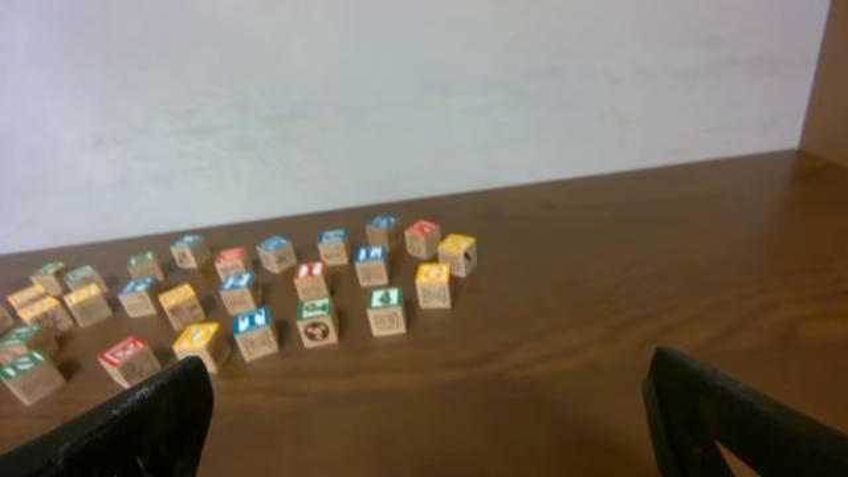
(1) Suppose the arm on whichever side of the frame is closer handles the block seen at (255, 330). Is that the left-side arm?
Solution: Yes.
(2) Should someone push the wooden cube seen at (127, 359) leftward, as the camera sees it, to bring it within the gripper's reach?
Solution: No.
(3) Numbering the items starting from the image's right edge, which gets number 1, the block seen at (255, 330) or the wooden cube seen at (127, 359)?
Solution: The block.
